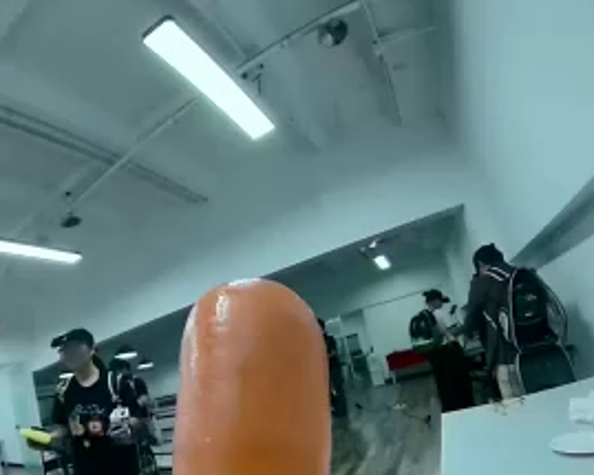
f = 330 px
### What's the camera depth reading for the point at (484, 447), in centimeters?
Depth: 73 centimeters.

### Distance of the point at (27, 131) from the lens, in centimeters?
It's 217 centimeters away.

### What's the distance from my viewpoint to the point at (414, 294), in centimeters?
Roughly 536 centimeters from the viewpoint.

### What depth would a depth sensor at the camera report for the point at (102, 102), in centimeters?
About 233 centimeters from the camera.

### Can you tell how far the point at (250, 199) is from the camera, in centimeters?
370 centimeters or so.

